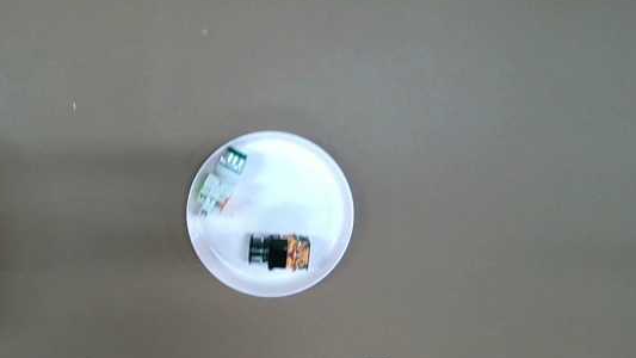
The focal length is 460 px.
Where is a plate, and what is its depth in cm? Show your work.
Pixel: (294, 190)
Opposite edges: (186, 214), (353, 214)
Size in the image = 353 - 186 = 167 px
Actual size ~ 18.5 cm
Depth = focal length * actual size / size in the image = 460 * 18.5 / 167 = 51.0 cm
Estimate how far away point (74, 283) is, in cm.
54.8
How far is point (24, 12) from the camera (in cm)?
50.2
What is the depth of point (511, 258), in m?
0.53
